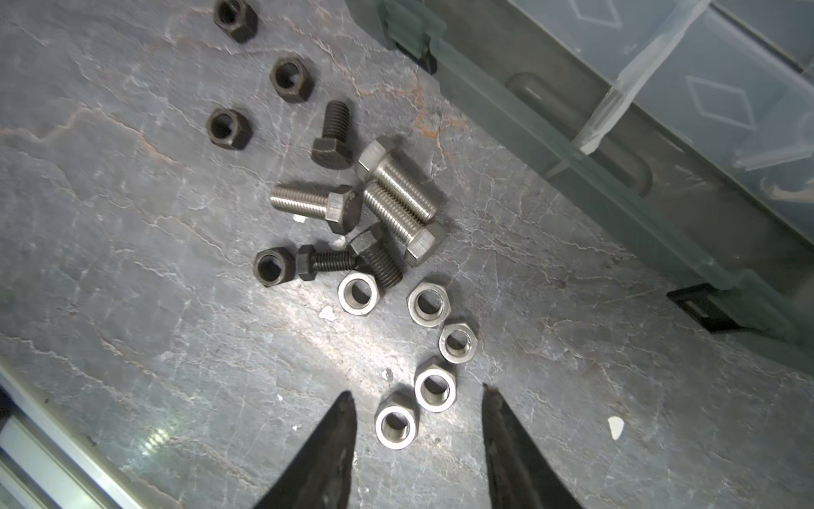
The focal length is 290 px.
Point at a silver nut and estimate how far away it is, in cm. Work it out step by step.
Location: (425, 317)
Opposite edges: (419, 283), (437, 325)
Span in pixels = √((437 − 419)² + (325 − 283)²) = 46 px
Physical span ≈ 2.4 cm
Distance from the camera = focal length × physical span ÷ span in pixels = 290 × 2.4 ÷ 46 = 15.1 cm
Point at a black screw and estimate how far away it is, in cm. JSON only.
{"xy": [332, 154], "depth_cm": 15.8}
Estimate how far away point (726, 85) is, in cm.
12.1
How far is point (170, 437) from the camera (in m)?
0.19
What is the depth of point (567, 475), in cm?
16.7
